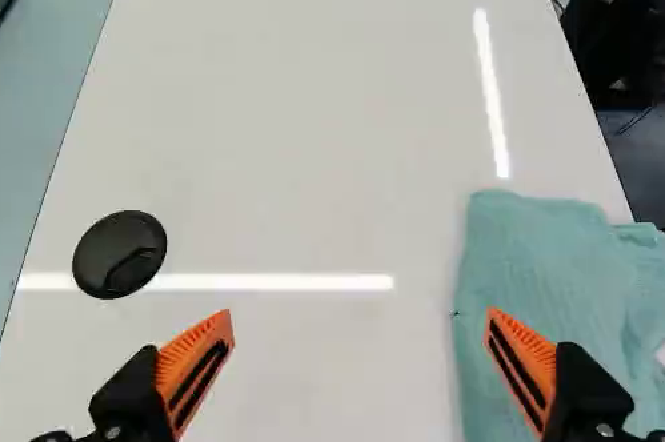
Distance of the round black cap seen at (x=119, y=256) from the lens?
Around 303 millimetres.
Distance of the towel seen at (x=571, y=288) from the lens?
Around 255 millimetres.
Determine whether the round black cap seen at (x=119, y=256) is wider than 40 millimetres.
Yes.
